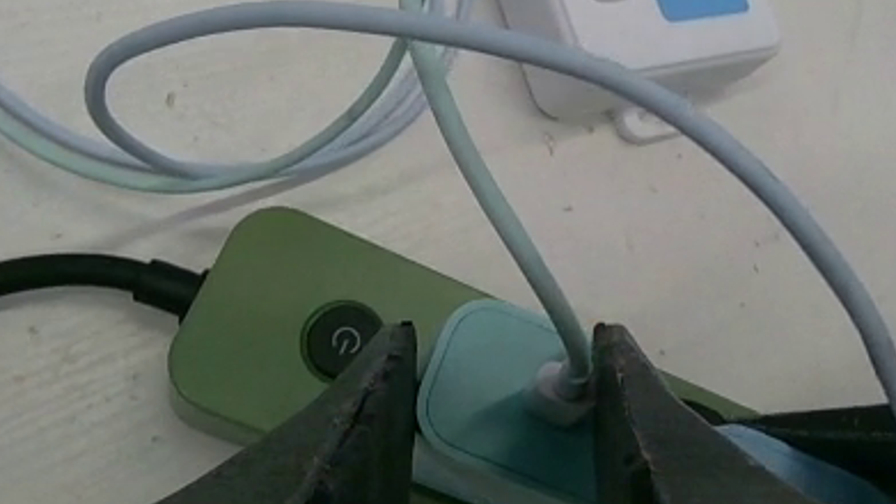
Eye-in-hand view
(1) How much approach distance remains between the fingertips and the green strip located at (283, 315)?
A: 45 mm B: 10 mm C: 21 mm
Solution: C: 21 mm
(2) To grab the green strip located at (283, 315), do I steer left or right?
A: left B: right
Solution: A: left
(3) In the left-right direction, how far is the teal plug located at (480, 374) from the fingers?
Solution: Left: 5 mm.
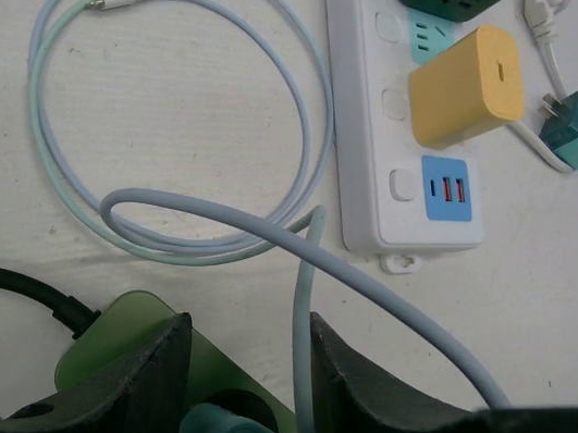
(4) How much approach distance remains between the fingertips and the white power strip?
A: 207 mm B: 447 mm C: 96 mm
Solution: C: 96 mm
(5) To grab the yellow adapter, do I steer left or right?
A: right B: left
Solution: A: right
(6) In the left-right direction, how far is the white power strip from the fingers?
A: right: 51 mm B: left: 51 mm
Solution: A: right: 51 mm
